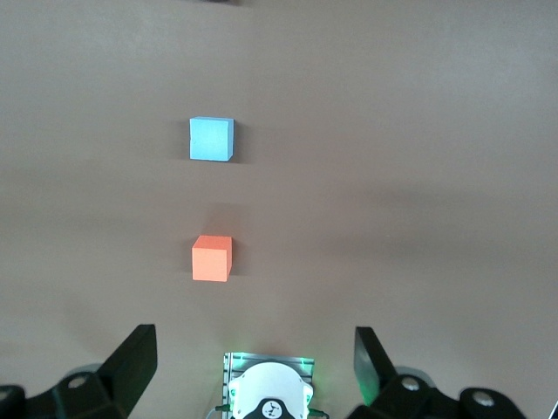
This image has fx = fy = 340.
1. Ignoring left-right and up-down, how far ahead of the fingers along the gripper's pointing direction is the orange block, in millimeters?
420
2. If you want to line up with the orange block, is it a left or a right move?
left
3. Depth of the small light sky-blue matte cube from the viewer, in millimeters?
518
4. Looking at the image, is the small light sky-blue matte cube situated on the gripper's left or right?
left
